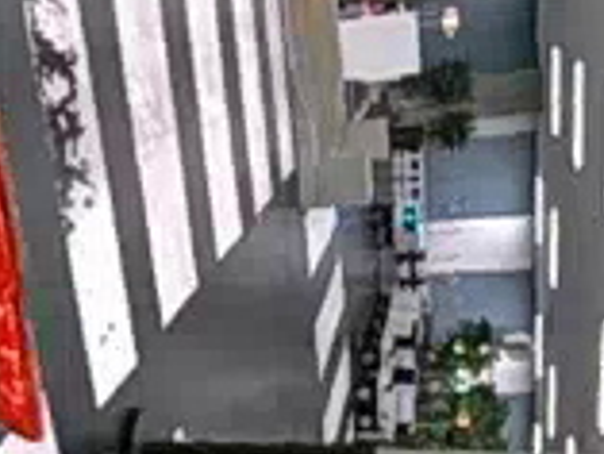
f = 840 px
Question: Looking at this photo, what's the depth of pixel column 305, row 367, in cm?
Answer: 672.7 centimeters.

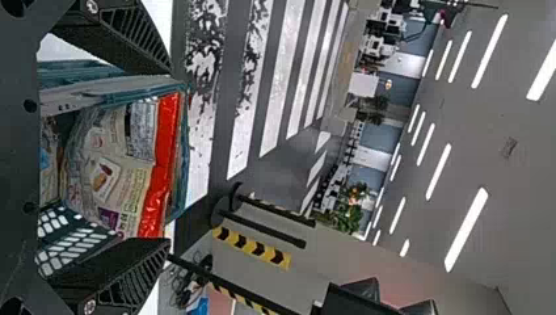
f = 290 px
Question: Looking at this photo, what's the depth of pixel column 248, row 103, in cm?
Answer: 266.6 centimeters.

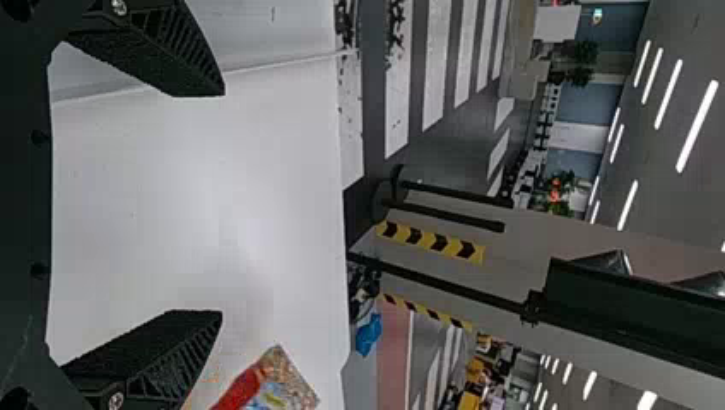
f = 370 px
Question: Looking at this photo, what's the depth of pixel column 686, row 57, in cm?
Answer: 628.5 centimeters.

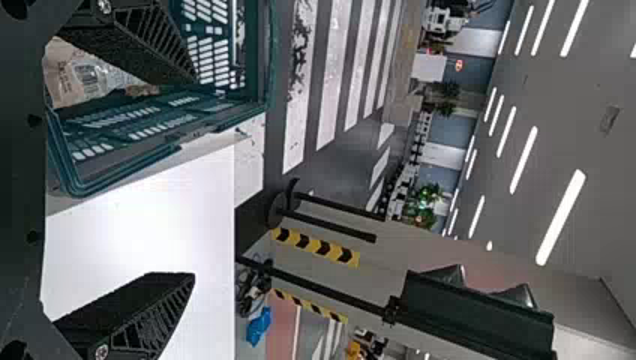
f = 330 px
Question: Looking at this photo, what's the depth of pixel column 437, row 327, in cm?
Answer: 165.3 centimeters.

